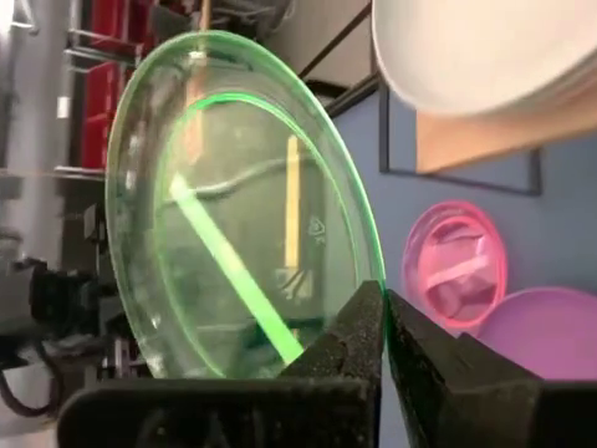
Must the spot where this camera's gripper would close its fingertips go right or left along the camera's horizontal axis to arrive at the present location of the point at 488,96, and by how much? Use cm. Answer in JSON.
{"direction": "right", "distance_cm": 7.6}

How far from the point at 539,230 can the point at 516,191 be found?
0.05 metres

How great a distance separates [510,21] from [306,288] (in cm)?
18.7

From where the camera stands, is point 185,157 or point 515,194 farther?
point 515,194

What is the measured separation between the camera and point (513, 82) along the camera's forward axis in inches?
7.56

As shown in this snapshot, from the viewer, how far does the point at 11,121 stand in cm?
391.2

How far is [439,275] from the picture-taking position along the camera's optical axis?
462mm

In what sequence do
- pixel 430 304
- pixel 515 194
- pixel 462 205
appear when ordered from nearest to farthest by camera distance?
1. pixel 515 194
2. pixel 462 205
3. pixel 430 304

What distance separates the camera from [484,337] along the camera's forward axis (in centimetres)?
38.1

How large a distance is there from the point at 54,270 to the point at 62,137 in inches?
169.13

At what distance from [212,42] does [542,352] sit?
0.36m

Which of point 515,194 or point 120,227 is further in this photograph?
point 515,194

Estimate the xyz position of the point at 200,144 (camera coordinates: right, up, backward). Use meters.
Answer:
(-0.039, 0.032, -0.170)

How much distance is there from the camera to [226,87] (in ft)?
0.50

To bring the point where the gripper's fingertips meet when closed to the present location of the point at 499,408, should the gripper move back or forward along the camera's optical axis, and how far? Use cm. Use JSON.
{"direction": "back", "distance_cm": 6.6}

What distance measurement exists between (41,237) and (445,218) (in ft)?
14.60

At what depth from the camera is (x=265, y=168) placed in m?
0.15

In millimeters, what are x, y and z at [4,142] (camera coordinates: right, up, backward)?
(-2636, 734, -3899)

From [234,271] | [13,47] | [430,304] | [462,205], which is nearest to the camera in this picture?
[234,271]

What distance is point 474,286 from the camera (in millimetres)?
414

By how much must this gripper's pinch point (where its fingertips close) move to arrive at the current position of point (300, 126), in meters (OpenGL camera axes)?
(-0.020, 0.051, -0.023)

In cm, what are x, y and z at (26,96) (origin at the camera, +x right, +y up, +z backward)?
(-246.9, 116.6, -393.6)

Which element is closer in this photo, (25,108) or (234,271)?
(234,271)

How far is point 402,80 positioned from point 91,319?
31.8 cm

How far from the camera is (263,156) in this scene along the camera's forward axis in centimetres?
14.8

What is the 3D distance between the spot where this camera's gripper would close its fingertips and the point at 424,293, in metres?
0.41

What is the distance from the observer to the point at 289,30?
335.0cm
